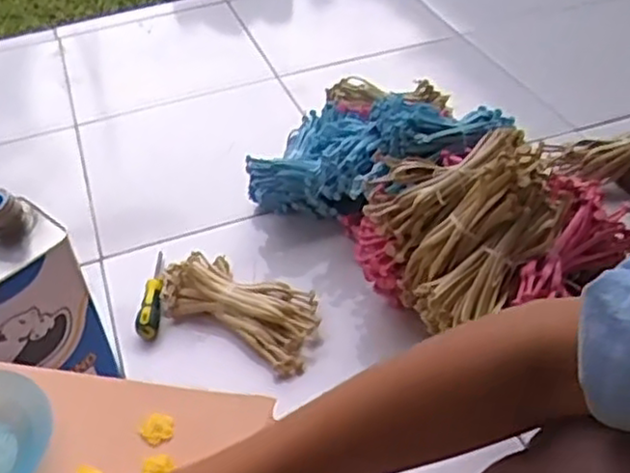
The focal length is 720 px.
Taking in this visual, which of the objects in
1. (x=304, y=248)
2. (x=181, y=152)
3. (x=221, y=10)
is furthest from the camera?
(x=221, y=10)

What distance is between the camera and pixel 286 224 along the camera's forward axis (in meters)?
1.044

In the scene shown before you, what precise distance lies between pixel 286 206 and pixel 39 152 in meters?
0.523

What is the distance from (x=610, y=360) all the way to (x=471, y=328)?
7.4 cm

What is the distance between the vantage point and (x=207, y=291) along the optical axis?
89.6cm

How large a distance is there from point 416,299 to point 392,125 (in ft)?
0.714

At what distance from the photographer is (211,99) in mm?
1301

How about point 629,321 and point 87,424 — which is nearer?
point 629,321

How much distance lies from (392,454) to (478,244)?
1.511ft

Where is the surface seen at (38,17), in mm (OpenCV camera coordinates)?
(-825, -652, 2106)

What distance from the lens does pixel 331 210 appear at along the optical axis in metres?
0.990

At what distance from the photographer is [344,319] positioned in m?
1.064

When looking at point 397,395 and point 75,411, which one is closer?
point 397,395

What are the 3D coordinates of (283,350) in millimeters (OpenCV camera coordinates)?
(-38, 135, 848)

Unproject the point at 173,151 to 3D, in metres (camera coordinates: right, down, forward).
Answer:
(-0.283, -0.171, 1.421)

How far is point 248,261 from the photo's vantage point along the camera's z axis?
43.11 inches

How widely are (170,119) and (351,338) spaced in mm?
581

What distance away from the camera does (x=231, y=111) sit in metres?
1.303

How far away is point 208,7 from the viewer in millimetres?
1608

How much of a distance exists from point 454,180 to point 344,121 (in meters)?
0.257

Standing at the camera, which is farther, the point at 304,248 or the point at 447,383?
the point at 304,248

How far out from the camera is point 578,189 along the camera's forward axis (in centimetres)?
84.1

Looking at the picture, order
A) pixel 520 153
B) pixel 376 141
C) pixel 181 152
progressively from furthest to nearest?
pixel 181 152, pixel 376 141, pixel 520 153
